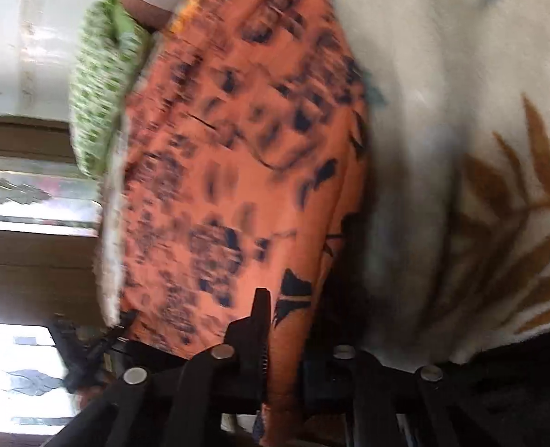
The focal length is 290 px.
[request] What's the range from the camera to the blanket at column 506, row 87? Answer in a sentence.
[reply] Looking through the camera, the blanket at column 506, row 87 is about 70mm away.
